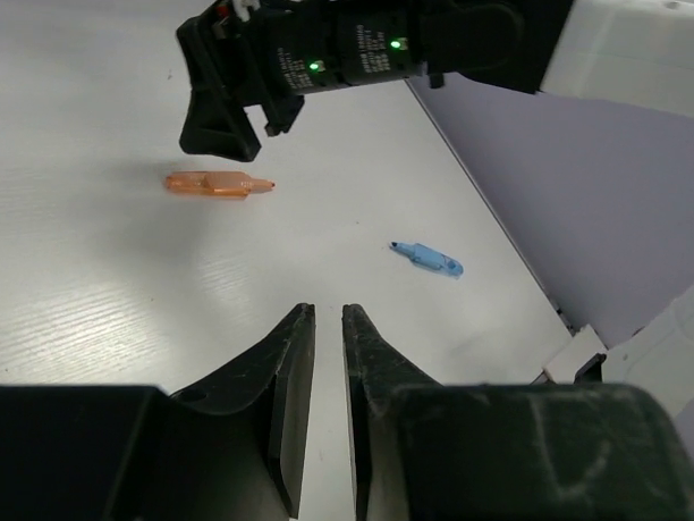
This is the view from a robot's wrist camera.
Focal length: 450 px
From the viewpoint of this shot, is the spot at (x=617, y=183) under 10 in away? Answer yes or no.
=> No
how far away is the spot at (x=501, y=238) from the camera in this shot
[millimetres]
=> That's 717 mm.
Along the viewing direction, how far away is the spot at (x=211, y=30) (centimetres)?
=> It's 27.5 cm away.
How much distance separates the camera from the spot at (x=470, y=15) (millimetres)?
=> 233 mm from the camera.
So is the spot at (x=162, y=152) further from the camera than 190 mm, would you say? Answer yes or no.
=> Yes
